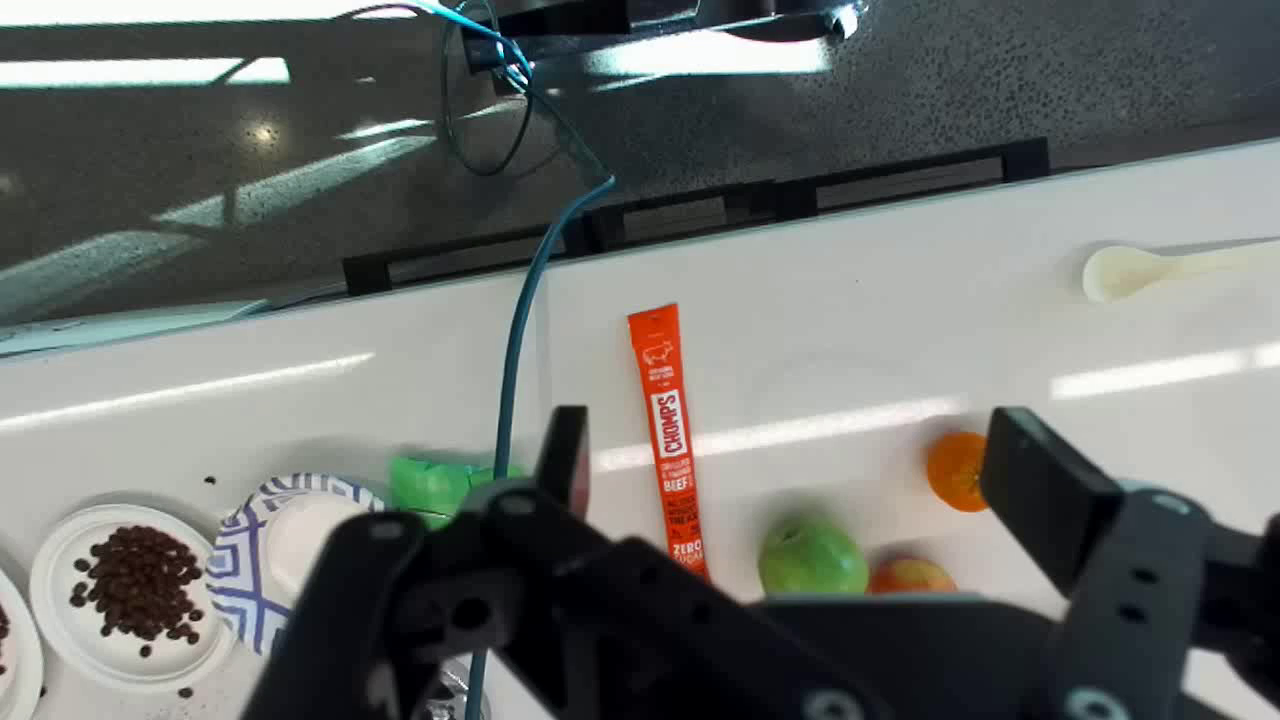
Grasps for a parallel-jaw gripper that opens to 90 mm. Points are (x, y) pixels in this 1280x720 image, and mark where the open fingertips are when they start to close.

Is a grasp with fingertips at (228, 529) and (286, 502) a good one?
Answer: No

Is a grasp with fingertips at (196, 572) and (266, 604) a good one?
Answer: No

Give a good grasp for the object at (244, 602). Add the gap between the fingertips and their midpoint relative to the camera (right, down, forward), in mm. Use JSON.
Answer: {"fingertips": [[236, 495], [284, 528]], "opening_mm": 40, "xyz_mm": [-273, 106, 520]}

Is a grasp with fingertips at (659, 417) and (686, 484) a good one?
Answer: No

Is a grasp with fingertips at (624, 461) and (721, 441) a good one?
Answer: Yes

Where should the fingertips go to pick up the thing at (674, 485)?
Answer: [[640, 458], [706, 447]]

